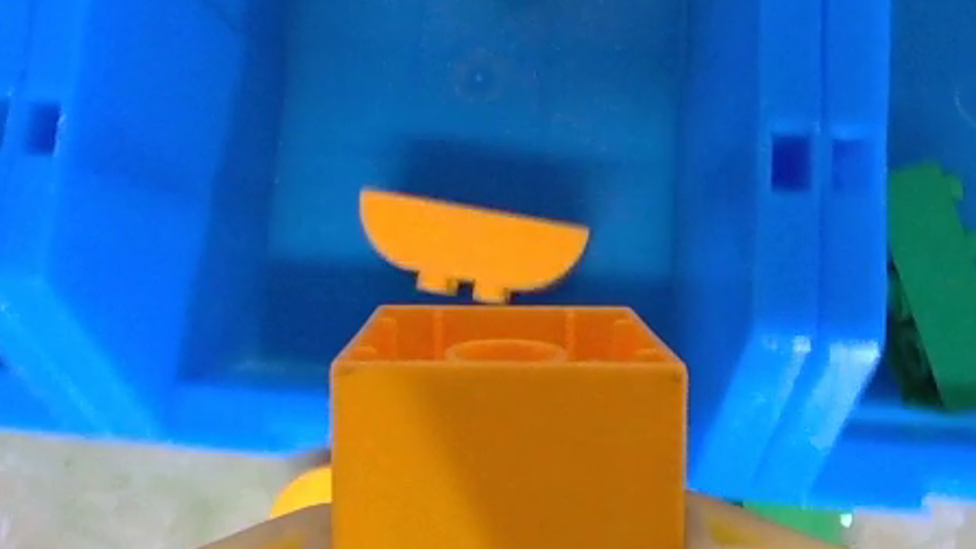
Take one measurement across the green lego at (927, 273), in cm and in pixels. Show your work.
Real size ≈ 6.1 cm
Edges: (893, 175), (973, 406)
Size in the image = √((973 - 893)² + (406 - 175)²) = 244 px
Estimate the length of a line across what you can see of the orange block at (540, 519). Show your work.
Real size ≈ 3.0 cm
Edges: (332, 519), (682, 519)
Size in the image = 682 - 332 = 350 px
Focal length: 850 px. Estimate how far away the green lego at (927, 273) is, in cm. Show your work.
Distance from the camera = focal length · real size / size in the image = 850 · 6.1 / 244 = 21.2 cm
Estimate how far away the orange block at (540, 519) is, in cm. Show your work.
Distance from the camera = focal length · real size / size in the image = 850 · 3.0 / 350 = 7.3 cm
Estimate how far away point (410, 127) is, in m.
0.269
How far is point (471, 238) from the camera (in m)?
0.230
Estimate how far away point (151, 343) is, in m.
0.200
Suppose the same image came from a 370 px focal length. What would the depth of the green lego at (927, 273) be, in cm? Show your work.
Distance from the camera = focal length · real size / size in the image = 370 · 6.1 / 244 = 9.2 cm
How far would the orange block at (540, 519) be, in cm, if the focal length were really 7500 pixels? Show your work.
Distance from the camera = focal length · real size / size in the image = 7500 · 3.0 / 350 = 64.3 cm
